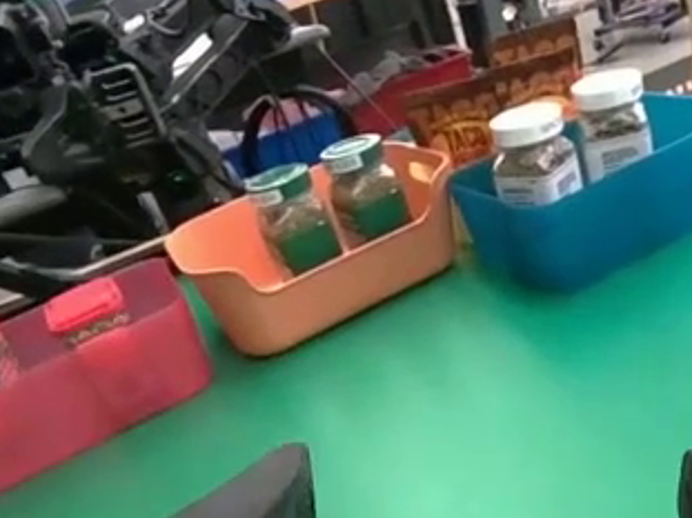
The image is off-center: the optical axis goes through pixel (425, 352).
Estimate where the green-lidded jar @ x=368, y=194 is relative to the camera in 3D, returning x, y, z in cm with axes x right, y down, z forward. [-4.5, -11.0, 49.8]
